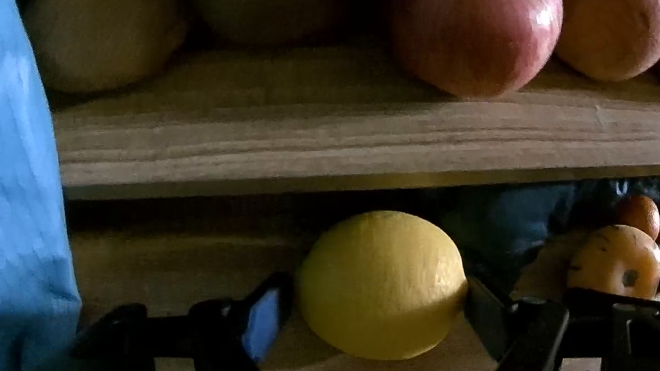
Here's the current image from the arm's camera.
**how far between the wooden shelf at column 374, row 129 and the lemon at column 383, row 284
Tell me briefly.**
Somewhere around 0.051 m.

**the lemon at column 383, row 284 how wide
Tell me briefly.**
I'd say 0.054 m.

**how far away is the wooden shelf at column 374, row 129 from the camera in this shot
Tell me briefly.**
0.141 m.

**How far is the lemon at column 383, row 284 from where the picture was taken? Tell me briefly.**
It's roughly 0.127 m from the lens.

